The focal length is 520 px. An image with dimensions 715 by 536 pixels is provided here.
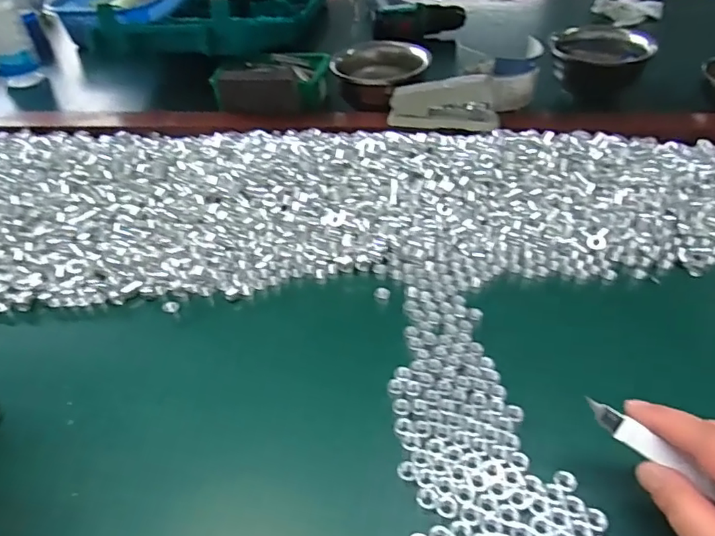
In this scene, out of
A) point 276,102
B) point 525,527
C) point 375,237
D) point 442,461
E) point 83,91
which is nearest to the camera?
point 525,527

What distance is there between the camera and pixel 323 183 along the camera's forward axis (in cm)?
51.3

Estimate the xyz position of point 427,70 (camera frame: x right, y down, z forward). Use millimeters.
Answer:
(90, -253, 670)

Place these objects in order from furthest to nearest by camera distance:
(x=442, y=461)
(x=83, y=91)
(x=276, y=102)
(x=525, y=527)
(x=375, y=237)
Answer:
(x=83, y=91) → (x=276, y=102) → (x=375, y=237) → (x=442, y=461) → (x=525, y=527)

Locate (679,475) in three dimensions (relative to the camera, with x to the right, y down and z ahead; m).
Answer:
(0.164, 0.106, 0.268)

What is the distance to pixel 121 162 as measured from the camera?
528mm

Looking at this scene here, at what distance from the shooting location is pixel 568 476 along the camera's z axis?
316mm

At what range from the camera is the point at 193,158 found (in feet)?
1.783

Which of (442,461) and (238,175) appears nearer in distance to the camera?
(442,461)

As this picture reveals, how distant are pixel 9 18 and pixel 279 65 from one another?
430mm

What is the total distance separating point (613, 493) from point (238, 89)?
61.6cm

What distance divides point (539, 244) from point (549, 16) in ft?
2.209

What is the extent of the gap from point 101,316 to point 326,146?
0.861ft

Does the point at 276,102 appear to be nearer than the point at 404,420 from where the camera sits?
No

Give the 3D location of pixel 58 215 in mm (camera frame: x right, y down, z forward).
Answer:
(-281, -49, 494)

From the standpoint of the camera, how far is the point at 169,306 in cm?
44.6

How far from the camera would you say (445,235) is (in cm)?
48.2

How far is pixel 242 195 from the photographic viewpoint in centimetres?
51.8

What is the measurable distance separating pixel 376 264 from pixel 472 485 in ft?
0.686

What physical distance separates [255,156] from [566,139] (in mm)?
315

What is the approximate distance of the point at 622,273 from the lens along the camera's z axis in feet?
1.485

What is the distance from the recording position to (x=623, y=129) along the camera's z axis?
0.697 m

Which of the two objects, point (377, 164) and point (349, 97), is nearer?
point (377, 164)
